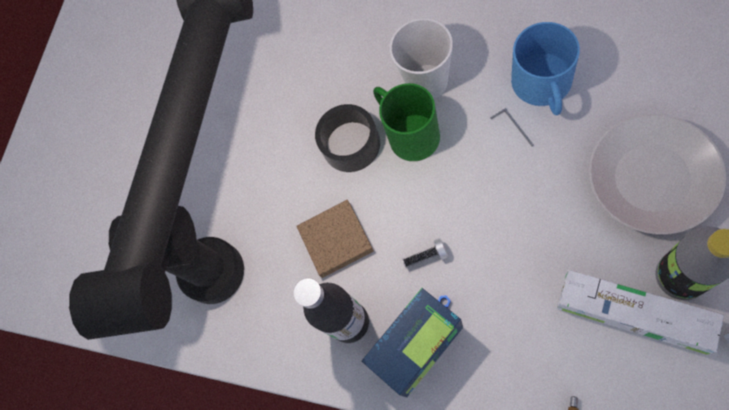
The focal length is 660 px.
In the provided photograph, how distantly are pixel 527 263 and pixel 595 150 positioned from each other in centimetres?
18.7

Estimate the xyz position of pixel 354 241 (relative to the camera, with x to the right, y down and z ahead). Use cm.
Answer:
(-1.5, 5.3, 95.9)

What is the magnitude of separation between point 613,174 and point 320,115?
45.3 cm

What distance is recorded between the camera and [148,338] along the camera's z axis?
0.993 m

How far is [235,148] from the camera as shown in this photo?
1.067 metres

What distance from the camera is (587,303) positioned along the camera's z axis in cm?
85.6

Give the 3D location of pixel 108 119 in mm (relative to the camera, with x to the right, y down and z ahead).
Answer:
(-439, -147, 1130)

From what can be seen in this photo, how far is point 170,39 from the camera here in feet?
3.802

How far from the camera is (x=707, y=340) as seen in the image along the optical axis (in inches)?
32.16

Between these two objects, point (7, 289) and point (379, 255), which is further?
point (7, 289)

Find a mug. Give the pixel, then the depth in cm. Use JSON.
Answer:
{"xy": [409, 116], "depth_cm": 102.5}

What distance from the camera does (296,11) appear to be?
1129mm

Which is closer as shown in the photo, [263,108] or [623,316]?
[623,316]

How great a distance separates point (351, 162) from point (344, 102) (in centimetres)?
12.7

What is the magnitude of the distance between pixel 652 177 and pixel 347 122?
45.8 cm

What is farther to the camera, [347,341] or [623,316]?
[347,341]

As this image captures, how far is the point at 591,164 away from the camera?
3.047 ft

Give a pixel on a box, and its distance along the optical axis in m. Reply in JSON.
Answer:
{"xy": [641, 312], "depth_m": 0.841}

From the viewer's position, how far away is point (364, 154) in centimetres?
97.4
